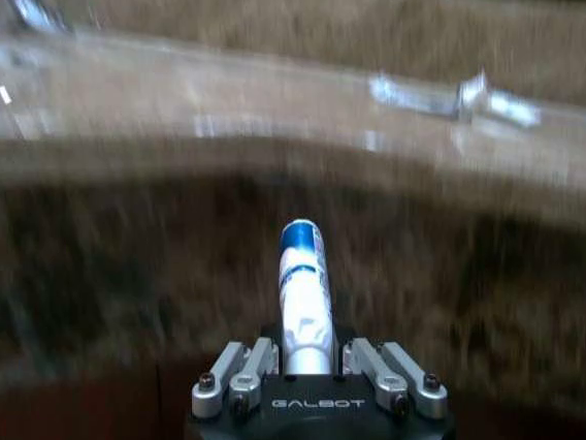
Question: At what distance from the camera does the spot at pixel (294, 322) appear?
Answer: roughly 7.7in

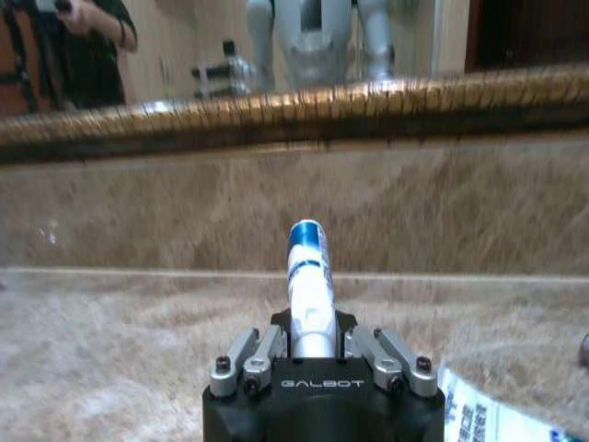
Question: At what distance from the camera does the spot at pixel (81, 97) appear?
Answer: roughly 51.1in

